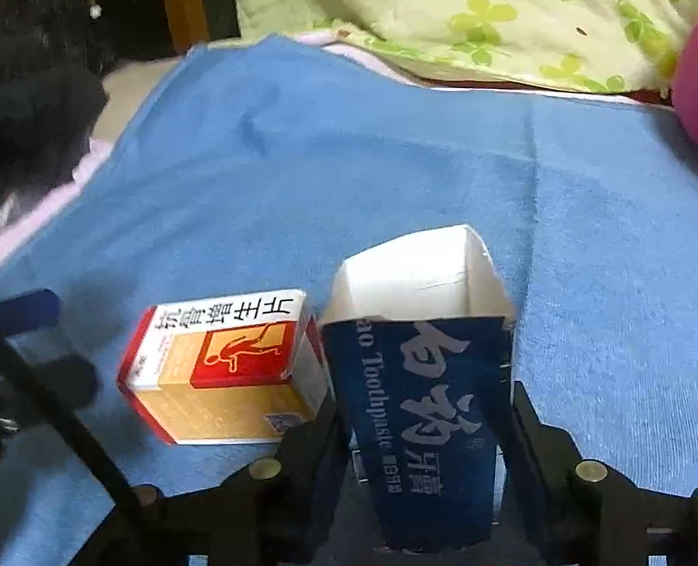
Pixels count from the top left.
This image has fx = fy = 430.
* **point-to-point distance point <446, 136>–the blue toothpaste box located at <423, 411>:** 305 millimeters
* **orange-and-white box position in the image:** <221, 366>
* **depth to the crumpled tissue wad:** not visible
* **blue blanket position in the image:** <590, 217>
